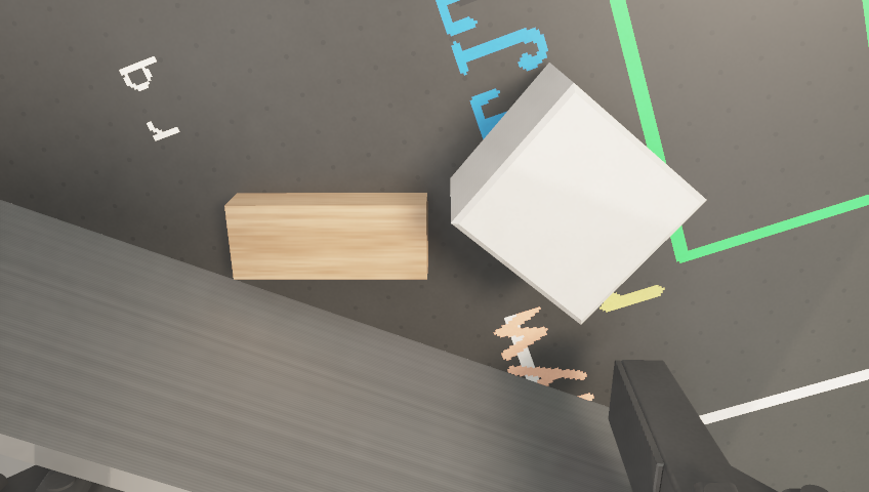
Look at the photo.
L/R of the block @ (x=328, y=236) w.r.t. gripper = left
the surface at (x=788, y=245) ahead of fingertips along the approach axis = 2.5 cm
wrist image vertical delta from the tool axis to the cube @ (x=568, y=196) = 4.8 cm up
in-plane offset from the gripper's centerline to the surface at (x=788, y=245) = 9.1 cm to the right, then 2.5 cm up
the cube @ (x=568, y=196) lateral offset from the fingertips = 3.1 cm to the right
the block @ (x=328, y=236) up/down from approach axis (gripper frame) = 3.0 cm up
